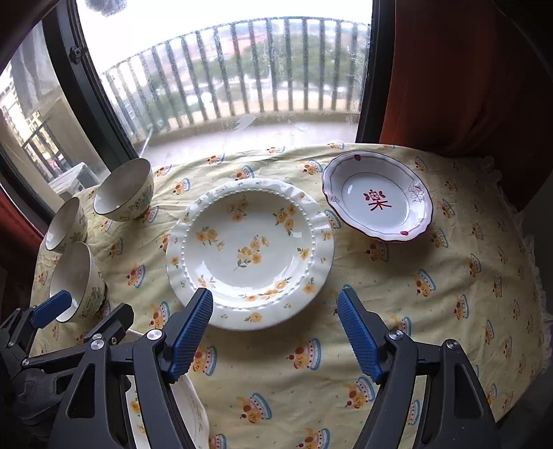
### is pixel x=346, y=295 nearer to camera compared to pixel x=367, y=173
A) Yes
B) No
A

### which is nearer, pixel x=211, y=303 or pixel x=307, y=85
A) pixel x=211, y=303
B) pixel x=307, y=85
A

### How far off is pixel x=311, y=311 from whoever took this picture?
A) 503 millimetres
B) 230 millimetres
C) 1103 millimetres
B

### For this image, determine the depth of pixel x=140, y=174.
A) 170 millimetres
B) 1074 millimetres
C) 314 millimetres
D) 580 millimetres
C

